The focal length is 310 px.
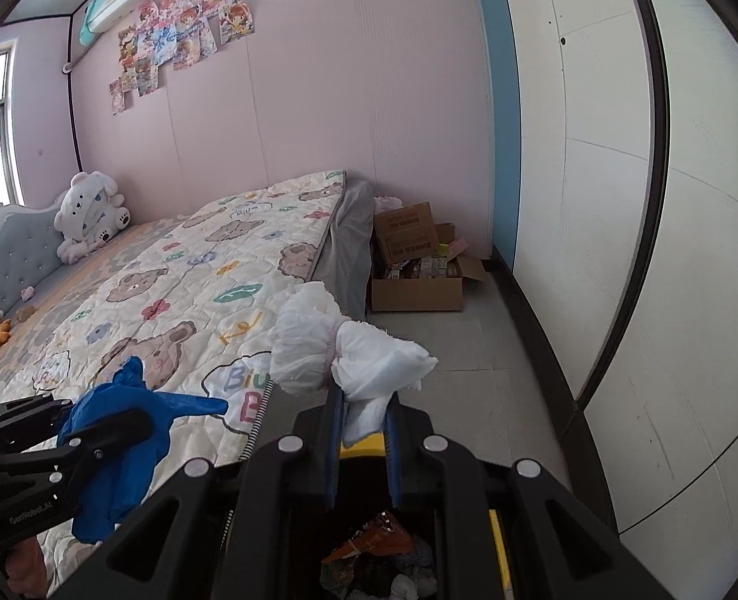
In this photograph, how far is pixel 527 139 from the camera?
0.90 m

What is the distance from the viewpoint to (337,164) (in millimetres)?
1491

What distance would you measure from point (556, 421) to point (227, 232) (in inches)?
50.83

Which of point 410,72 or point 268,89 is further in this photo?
point 268,89

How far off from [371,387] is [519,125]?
4.093 ft

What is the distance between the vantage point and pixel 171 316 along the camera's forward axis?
1.777 feet

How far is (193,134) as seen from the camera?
55.89 inches

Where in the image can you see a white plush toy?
[89,213]

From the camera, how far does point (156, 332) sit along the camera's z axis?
0.49 meters

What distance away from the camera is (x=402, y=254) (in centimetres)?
146.0

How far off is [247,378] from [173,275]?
55.8 cm

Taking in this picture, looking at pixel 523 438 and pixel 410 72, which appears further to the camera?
pixel 410 72

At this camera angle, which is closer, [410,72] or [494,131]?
[410,72]

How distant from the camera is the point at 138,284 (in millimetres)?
730

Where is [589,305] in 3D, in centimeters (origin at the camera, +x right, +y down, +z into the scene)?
(56.3, 1.2, 63.3)

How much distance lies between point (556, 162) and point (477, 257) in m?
0.96

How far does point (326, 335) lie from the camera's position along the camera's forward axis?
4.83 inches

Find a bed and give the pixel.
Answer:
(186,293)

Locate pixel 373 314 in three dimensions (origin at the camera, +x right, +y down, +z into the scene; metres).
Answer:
(0.024, 0.070, 1.445)

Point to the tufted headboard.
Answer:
(7, 252)
